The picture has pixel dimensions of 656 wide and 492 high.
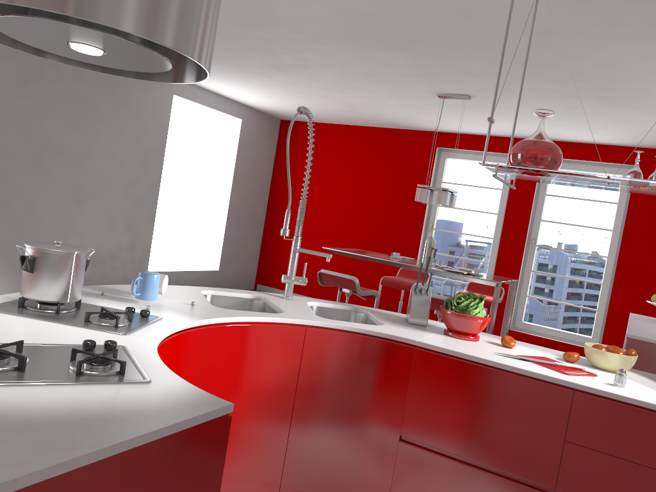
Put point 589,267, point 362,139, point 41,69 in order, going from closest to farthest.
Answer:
1. point 41,69
2. point 589,267
3. point 362,139

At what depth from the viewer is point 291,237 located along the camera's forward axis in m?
8.40

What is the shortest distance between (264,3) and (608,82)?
253 cm

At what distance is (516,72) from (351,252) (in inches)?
84.5

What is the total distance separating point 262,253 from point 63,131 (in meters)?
3.72

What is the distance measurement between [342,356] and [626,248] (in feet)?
16.7

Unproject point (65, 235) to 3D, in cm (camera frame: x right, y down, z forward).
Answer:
(-264, -11, 570)

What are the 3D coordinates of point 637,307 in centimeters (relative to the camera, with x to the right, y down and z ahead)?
(339, 67, 622)

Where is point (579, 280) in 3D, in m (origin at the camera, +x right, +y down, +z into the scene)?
(2.93, 0.41, 6.62)

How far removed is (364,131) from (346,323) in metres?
5.79

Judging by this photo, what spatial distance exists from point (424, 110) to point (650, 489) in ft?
16.0

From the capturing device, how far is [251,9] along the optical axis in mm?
3833

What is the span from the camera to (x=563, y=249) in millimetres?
6705

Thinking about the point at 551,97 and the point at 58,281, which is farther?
the point at 551,97

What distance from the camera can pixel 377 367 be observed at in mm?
2356

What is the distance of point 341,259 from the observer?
7979mm

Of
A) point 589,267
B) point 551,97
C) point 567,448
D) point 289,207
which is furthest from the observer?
point 589,267

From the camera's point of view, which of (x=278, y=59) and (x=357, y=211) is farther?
(x=357, y=211)

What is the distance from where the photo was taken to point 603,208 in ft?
21.4

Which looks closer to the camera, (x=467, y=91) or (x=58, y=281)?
(x=58, y=281)

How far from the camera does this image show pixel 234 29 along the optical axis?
4.37 m

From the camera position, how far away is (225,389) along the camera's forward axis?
2194 mm

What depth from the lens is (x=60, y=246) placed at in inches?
71.4
